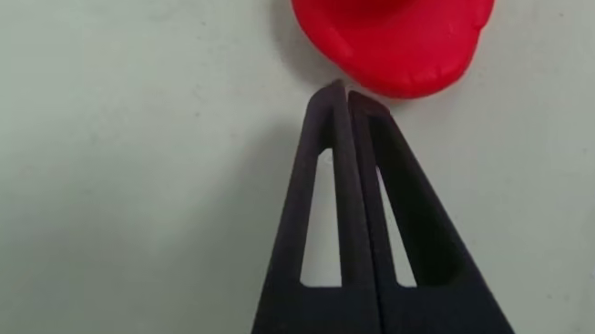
Operator: I'd like the distance from the camera to pixel column 587, row 318. Report lengths in cm.
Robot: Approx. 15.5 centimetres
Operator: From where this photo was taken, how far away is pixel column 535, row 197? Report lengths in cm.
Robot: Approx. 15.1 centimetres
Operator: So how far is pixel column 31, row 250 from pixel column 587, row 318? Report lengths in cm.
Robot: Approx. 14.8 centimetres
Operator: Pixel column 31, row 250 is how far from the camera? Report lengths in cm.
Robot: Approx. 15.9 centimetres
Operator: Check: pixel column 591, row 282 nearer than 30 centimetres to camera? (yes/no)
Robot: Yes
Operator: Please compute the straight-line distance between pixel column 535, row 197 and pixel column 549, row 233. Report lengths in cm.
Robot: Approx. 1.0 centimetres
Operator: What's the z-distance of pixel column 227, row 28 from the camera? Report lengths in cm.
Robot: Approx. 14.8 centimetres
Operator: Report the depth value at pixel column 3, row 15. Report lengths in cm.
Robot: Approx. 15.0 centimetres
